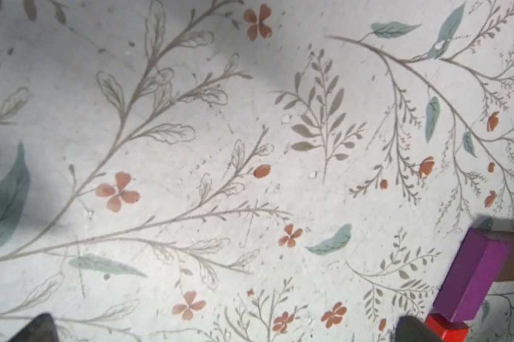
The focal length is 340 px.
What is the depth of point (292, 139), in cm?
14.4
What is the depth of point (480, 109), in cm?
18.9
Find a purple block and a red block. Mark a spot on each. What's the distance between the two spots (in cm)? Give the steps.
Purple block: at (482, 255), depth ≈ 21.4 cm
Red block: at (452, 331), depth ≈ 22.7 cm
Offset across the image ≈ 5.3 cm
Depth offset = 22.7 - 21.4 = 1.3 cm
Straight-line distance = √(offset across the image² + depth offset²) = √(5.3² + 1.3²) = 5.5 cm
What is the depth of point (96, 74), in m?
0.106
